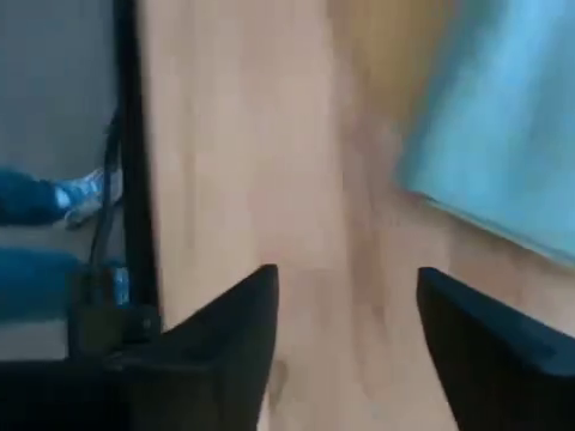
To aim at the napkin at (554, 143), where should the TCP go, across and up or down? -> right by 8.9 cm / up by 2.8 cm
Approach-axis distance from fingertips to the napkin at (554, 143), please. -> 6.4 cm
